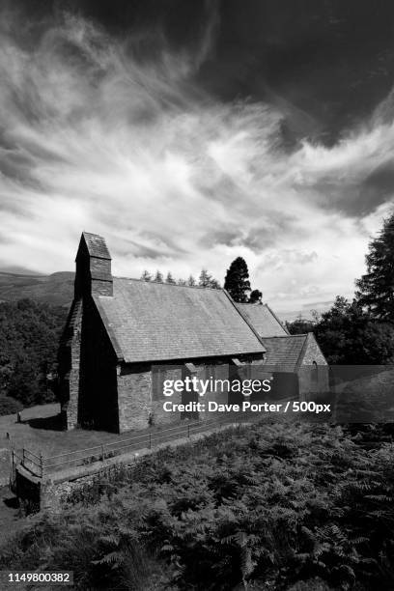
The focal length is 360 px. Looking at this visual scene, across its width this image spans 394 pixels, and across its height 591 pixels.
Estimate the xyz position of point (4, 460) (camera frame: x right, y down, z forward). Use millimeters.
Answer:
(-9412, 8044, 17469)

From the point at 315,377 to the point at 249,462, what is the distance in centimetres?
2236

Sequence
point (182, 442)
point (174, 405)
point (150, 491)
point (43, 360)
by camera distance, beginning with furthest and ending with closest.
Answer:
1. point (43, 360)
2. point (174, 405)
3. point (182, 442)
4. point (150, 491)

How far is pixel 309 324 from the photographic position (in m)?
62.4

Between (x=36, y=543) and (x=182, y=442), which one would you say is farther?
(x=182, y=442)

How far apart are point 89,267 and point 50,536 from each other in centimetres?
1827

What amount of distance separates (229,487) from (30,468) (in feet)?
30.2

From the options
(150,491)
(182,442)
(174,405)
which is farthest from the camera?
(174,405)

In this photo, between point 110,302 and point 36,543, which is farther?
point 110,302

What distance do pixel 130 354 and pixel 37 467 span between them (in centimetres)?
909

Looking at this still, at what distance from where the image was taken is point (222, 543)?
710 centimetres

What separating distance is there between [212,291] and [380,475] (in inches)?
1090

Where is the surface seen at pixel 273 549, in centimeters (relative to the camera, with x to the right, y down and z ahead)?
(151, 501, 704)

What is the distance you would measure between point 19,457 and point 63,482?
541 centimetres

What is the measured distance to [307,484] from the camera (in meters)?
8.99

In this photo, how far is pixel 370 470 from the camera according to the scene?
895 centimetres

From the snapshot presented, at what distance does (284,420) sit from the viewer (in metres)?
20.0

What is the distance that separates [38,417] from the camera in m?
33.4

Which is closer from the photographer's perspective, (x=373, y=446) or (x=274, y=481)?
(x=274, y=481)

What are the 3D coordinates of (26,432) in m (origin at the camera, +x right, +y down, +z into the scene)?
(-11.68, 9.36, 24.50)

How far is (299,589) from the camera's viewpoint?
253 inches

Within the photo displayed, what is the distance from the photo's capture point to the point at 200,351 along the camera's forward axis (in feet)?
87.9

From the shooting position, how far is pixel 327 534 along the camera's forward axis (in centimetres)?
736
